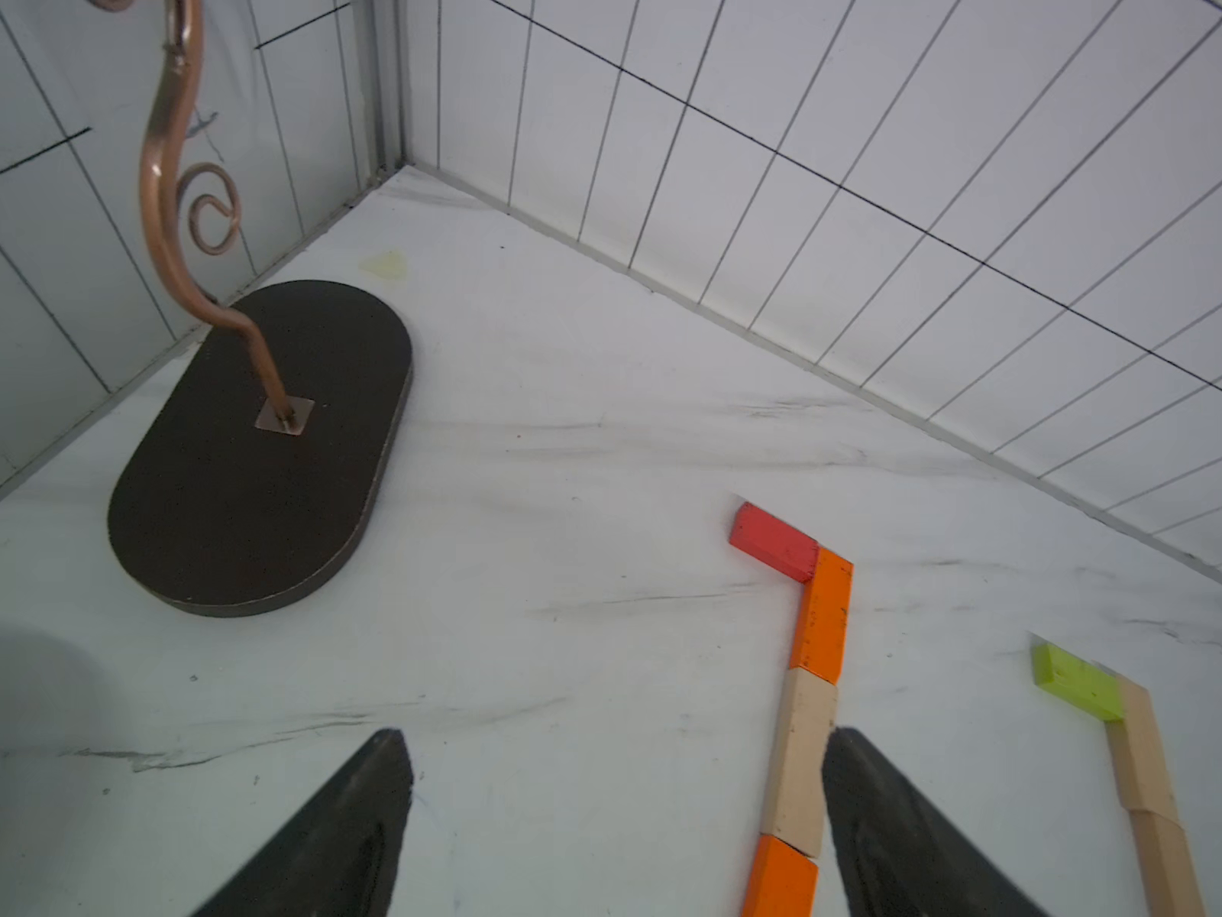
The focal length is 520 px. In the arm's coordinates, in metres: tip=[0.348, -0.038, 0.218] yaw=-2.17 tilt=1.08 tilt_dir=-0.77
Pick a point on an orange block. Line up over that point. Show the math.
Orange block: pixel (784, 873)
Going straight down, the gripper lands at: (476, 796)
Gap right in the image ~ 0.160 m
Gap up in the image ~ -0.031 m
Image right, in the arm's axes = (cos(yaw), sin(yaw)) = (cos(-2.17), sin(-2.17)) = (-0.564, -0.826)
Image up, in the arm's axes = (-sin(yaw), cos(yaw)) = (0.826, -0.564)
Move = gap right * image right + gap up * image up = 0.160 * (-0.564, -0.826) + (-0.031) * (0.826, -0.564) = (-0.116, -0.115) m
New position = tip + move = (0.348, -0.038) + (-0.116, -0.115) = (0.232, -0.153) m
Distance to move = sqrt((-0.116)**2 + (-0.115)**2) = 0.163 m
Lined up before the move (within 0.02 m)? 0.163 >= 0.02, so no
